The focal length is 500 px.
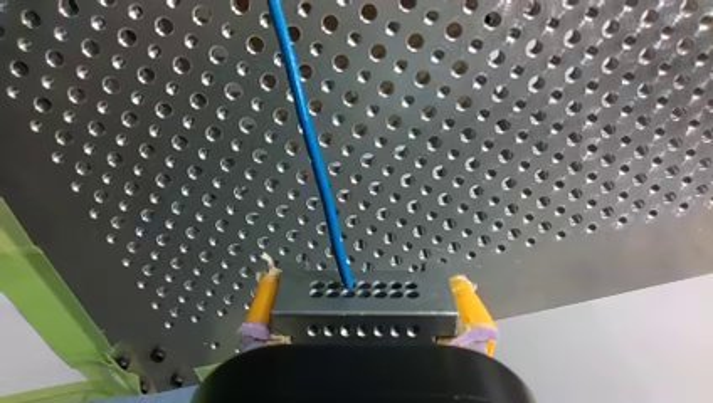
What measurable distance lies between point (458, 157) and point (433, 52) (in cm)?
6.4

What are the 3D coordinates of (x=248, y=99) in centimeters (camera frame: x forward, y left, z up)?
(27.7, 6.0, 6.3)

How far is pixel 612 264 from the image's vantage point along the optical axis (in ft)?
1.168

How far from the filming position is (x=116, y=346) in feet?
1.240

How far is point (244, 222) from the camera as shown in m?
0.321

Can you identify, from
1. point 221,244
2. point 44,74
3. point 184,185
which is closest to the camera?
point 44,74

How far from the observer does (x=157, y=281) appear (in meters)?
0.344

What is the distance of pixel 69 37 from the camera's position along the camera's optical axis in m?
0.254

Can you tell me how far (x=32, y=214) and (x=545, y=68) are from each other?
31.2cm

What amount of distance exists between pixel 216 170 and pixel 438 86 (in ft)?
0.449

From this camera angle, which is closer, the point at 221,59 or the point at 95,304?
the point at 221,59

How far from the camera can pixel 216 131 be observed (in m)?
0.289

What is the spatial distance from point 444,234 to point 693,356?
263 mm

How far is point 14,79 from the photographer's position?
26.4 centimetres

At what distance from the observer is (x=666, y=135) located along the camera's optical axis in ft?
0.988

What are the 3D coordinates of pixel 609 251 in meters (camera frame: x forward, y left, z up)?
(0.349, -0.172, -0.024)

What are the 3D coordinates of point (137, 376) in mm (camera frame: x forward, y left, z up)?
(393, 171, -125)

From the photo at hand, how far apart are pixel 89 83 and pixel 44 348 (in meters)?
0.223

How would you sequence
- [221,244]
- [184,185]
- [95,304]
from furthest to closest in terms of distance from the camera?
[95,304] > [221,244] > [184,185]

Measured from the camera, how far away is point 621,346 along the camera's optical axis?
410mm

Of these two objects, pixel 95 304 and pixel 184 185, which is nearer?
pixel 184 185

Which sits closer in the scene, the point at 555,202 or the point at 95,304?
the point at 555,202

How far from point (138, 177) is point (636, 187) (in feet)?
1.001
